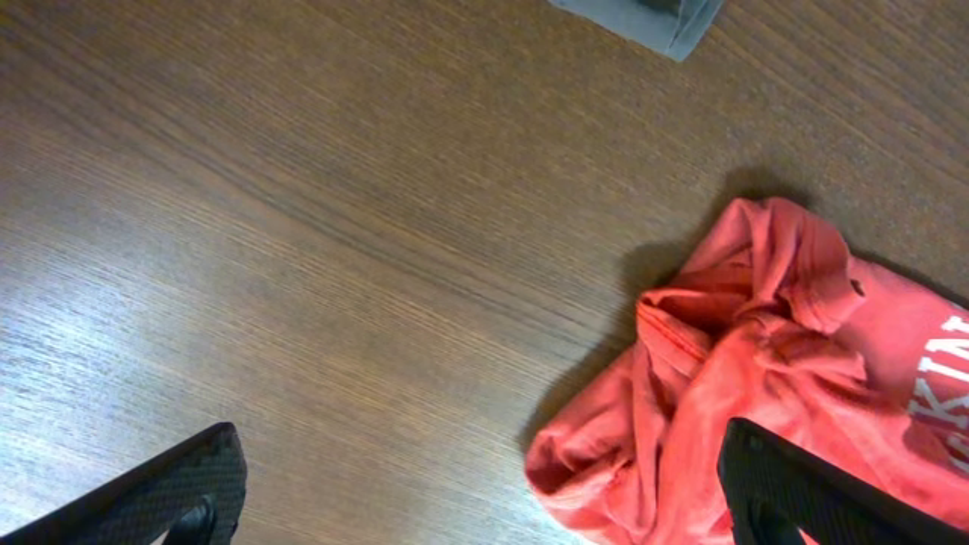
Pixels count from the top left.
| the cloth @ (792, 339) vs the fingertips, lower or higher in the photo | higher |
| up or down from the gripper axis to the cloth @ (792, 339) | down |
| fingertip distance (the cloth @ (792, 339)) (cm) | 20 |
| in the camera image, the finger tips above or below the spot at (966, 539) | above |
